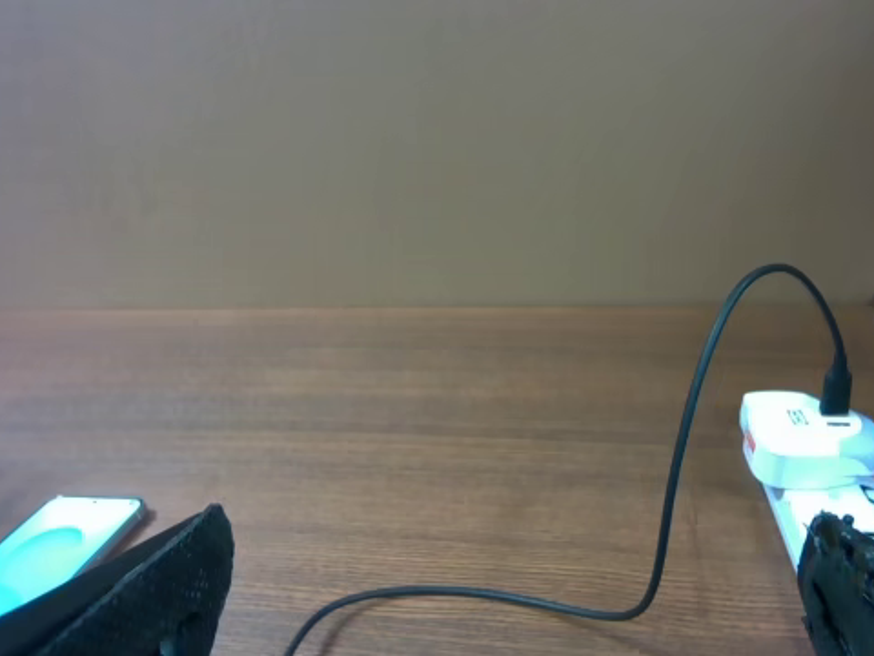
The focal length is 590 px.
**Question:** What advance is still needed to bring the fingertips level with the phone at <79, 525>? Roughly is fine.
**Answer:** It's 20 centimeters.

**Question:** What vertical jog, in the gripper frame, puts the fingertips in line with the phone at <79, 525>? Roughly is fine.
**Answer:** It's 19 centimeters down in the gripper's frame.

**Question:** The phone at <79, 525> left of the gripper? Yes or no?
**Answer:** Yes.

